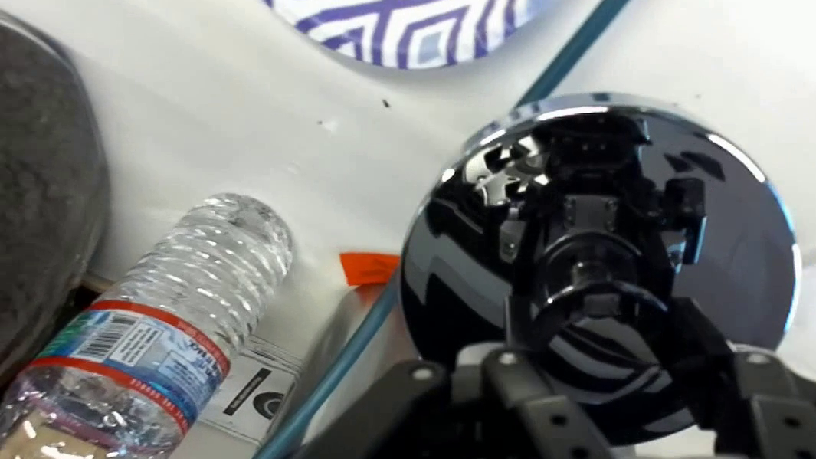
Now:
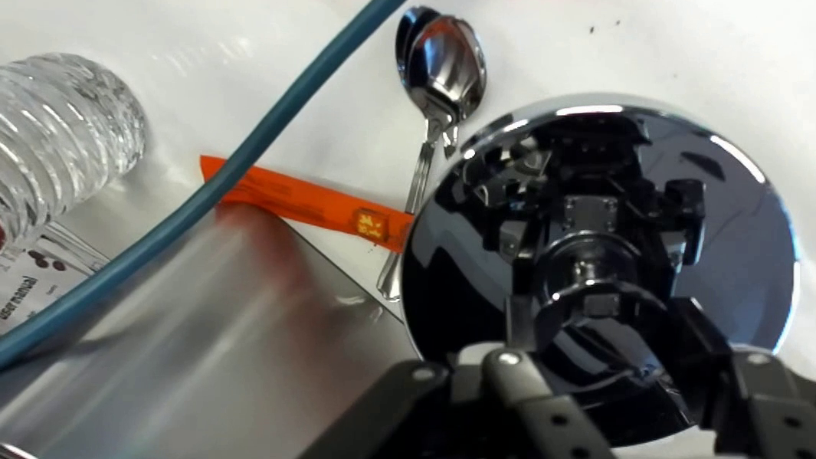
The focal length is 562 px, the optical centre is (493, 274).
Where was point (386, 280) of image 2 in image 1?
hidden
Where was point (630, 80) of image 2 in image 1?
hidden
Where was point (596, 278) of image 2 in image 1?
moved
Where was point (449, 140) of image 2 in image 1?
hidden
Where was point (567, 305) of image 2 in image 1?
moved
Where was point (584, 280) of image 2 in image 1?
moved
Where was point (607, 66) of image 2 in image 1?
hidden
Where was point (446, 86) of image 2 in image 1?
hidden
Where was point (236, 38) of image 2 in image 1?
[359, 157]
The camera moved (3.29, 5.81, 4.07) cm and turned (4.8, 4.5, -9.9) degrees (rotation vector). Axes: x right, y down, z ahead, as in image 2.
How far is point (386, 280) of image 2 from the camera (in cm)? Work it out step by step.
Match in image 1: hidden, so can't triangulate
Estimated depth ≈ 32.2 cm
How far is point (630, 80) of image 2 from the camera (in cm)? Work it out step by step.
Match in image 1: hidden, so can't triangulate
Estimated depth ≈ 24.2 cm
